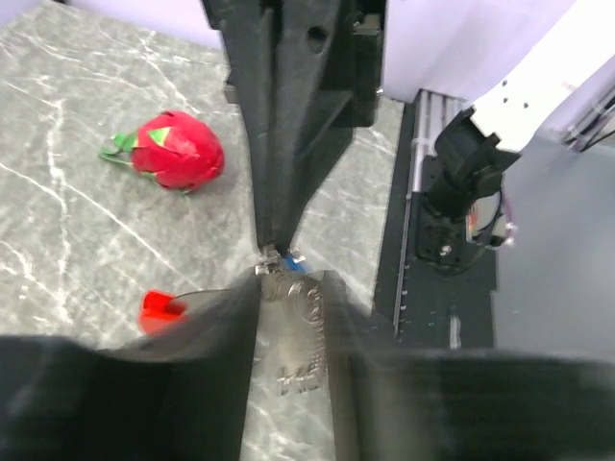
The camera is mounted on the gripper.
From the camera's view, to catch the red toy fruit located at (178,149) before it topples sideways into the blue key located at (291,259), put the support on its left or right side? right
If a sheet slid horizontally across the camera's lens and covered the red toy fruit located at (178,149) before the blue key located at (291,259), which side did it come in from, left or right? left
